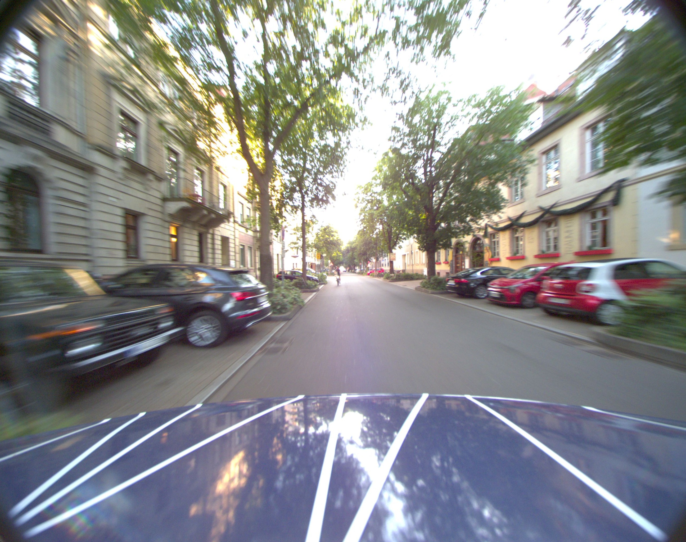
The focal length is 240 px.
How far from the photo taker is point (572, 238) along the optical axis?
12002 millimetres

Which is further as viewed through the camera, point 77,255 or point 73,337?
point 77,255

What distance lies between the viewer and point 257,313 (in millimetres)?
5151

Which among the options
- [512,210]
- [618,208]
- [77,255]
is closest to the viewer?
[77,255]

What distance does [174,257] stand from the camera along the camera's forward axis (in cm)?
1244

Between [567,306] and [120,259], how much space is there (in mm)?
14108

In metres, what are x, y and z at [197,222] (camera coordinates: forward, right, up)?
(13.31, -8.11, 2.82)

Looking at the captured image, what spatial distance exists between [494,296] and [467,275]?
2052 millimetres

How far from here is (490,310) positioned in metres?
8.70

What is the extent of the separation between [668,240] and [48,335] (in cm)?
1572

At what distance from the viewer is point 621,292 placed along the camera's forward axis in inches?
218

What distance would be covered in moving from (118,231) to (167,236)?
8.48 feet

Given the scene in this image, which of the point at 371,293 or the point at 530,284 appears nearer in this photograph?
the point at 530,284

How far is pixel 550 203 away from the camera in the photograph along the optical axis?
1318 centimetres

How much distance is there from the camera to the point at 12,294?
3.49 metres

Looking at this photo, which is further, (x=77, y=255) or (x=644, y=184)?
(x=644, y=184)

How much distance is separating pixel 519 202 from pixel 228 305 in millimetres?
17946

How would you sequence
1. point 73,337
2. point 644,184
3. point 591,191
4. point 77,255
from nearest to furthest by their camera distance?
point 73,337 → point 77,255 → point 644,184 → point 591,191

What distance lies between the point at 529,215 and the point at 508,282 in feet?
28.6

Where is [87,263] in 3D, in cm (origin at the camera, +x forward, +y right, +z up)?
(776, -826, 34)

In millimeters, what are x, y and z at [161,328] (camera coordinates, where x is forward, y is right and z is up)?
(3605, -2740, -821)

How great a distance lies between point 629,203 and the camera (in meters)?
9.64

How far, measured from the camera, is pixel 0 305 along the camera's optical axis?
334 cm
